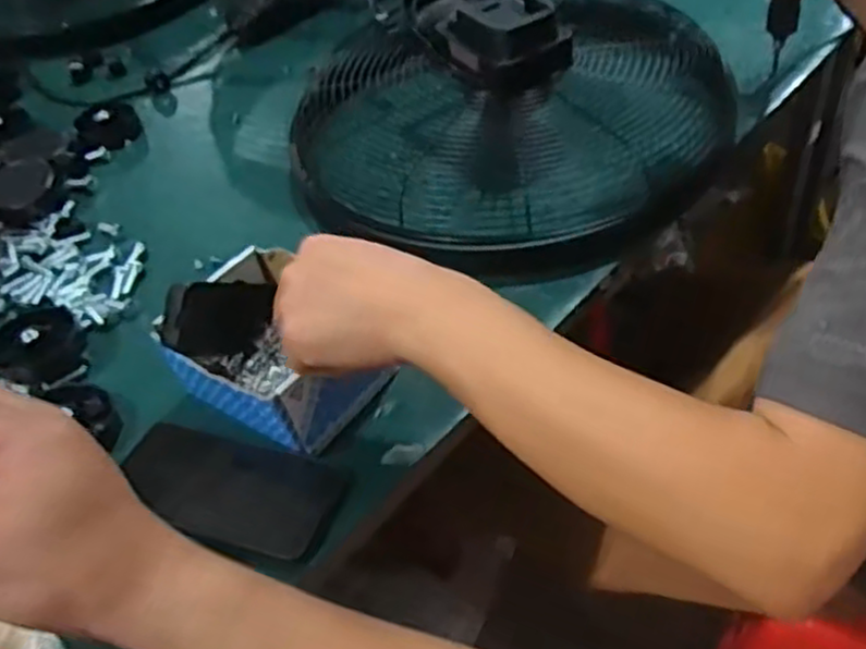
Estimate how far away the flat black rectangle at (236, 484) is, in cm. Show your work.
Edges: (121, 467), (334, 519)
Actual size ≈ 15.0 cm
Size in pixels = √((334 - 121)² + (519 - 467)²) = 219 px
Focal length ≈ 780 px
Distance = focal length × actual size / size in pixels = 780 × 15.0 / 219 = 53.4 cm
